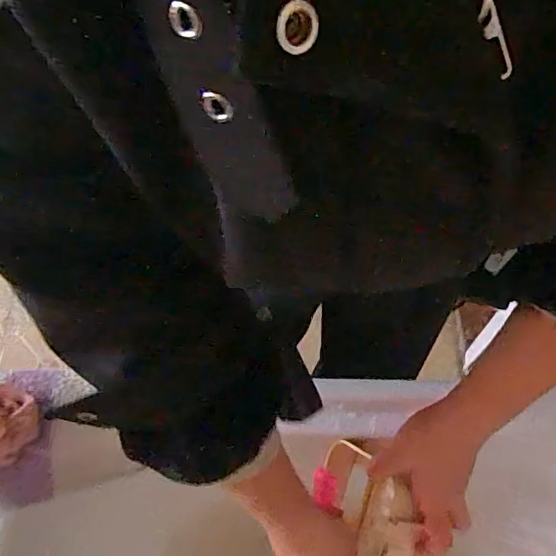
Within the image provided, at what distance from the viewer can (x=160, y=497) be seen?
0.549 metres

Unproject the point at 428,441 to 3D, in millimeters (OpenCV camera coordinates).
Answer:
(121, 132, 411)

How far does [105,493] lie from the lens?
520 millimetres

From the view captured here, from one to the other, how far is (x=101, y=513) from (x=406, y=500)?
0.306 m

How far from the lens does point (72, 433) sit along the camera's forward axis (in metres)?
0.508

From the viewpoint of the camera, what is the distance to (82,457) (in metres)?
0.512

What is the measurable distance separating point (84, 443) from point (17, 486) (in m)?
0.071

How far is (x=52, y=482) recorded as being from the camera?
489 mm

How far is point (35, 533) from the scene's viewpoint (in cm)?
46.9

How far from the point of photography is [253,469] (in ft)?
1.131

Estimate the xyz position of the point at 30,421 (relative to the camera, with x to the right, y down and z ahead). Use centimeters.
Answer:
(-22.8, 13.3, 47.3)

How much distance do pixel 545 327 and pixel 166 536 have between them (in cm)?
42.5

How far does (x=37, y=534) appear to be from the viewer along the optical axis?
18.50 inches

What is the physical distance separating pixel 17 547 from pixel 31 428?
0.107m

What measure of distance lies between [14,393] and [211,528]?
0.825 ft

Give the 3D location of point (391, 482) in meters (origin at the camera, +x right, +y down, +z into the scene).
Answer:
(0.093, 0.170, 0.421)

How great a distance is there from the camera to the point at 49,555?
472 millimetres

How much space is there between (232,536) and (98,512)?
0.149 metres
